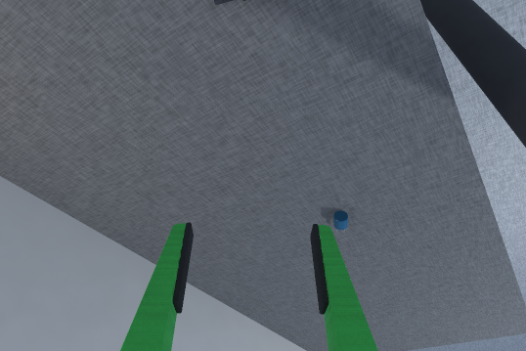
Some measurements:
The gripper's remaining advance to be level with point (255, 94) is 28.7cm.
